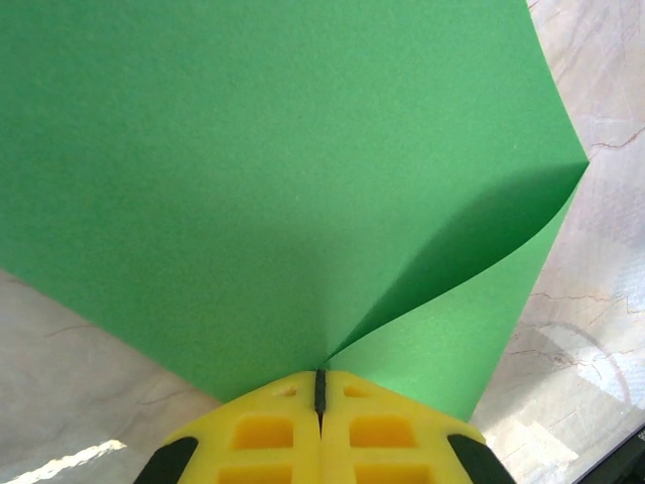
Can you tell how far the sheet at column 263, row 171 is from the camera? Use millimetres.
67
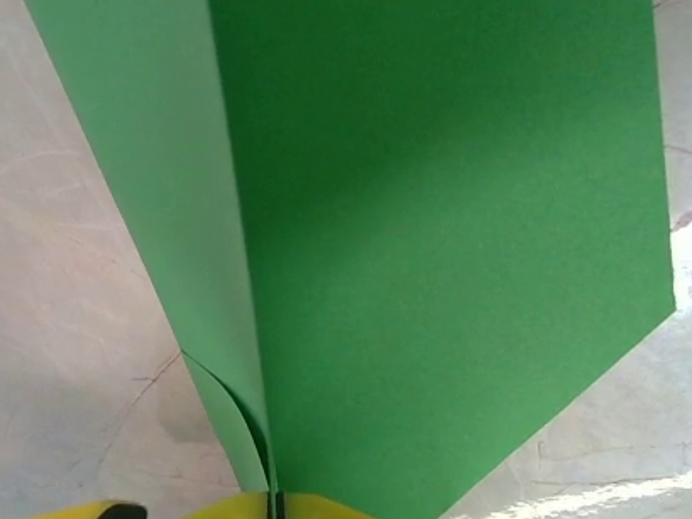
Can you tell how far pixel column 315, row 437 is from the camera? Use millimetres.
118
